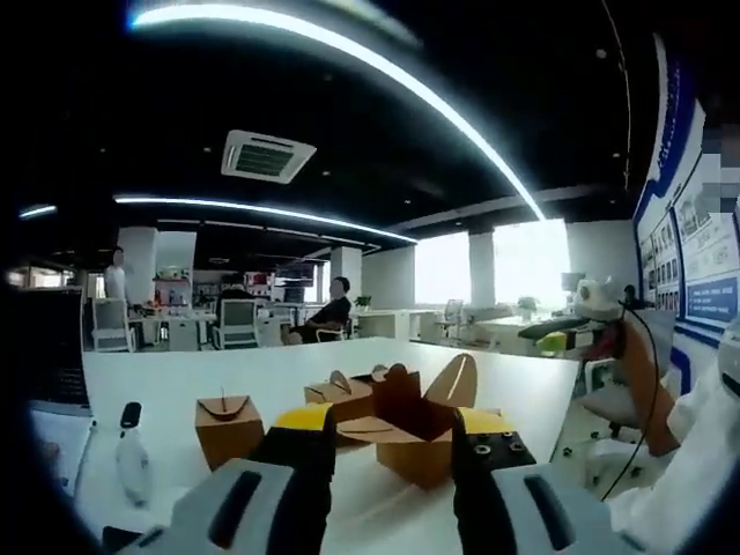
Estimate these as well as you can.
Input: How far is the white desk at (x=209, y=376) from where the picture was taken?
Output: 0.57 m
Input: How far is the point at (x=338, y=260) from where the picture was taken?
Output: 5.71 m
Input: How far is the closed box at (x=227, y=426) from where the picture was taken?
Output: 0.23 m
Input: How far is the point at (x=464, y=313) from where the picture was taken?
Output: 4.54 m
